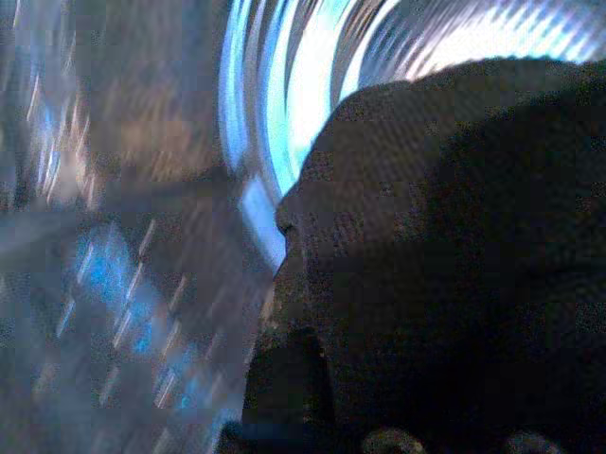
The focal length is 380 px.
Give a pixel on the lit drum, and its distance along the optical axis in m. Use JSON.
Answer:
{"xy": [285, 85], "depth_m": 0.447}

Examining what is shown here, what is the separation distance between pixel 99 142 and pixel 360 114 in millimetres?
363

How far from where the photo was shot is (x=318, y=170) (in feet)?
0.217

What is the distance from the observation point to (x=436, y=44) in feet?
1.440

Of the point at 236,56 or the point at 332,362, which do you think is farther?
the point at 236,56

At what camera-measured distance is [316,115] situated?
1.501 feet

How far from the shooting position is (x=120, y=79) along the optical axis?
0.365m

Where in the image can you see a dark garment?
(454, 246)

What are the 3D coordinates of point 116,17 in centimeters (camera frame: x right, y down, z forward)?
(-17.1, -18.7, 34.9)

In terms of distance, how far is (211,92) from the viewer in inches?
16.73

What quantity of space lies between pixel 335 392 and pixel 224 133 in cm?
40.6

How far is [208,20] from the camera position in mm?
410

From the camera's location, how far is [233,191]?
1.380 feet

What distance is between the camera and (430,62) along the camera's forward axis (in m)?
0.448

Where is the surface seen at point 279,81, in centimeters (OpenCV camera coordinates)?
(-2.8, -16.3, 44.4)

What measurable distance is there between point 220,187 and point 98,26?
0.180 m

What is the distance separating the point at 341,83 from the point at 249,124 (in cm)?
12.1
